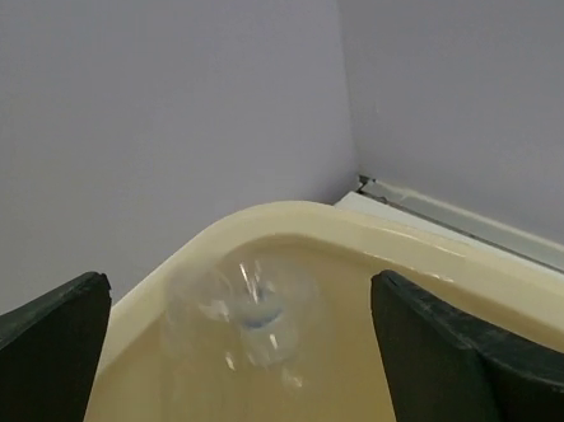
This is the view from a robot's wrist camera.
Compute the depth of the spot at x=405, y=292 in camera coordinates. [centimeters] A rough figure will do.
Close to 12 cm.
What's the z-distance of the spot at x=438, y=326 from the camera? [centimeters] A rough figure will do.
About 10 cm from the camera.
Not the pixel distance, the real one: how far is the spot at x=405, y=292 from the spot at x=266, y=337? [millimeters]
Around 148 mm.
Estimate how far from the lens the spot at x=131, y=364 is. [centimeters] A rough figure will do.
Roughly 21 cm from the viewpoint.
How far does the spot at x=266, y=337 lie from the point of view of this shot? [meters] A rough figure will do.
Roughly 0.26 m from the viewpoint.
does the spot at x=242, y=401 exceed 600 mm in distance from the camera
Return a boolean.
False
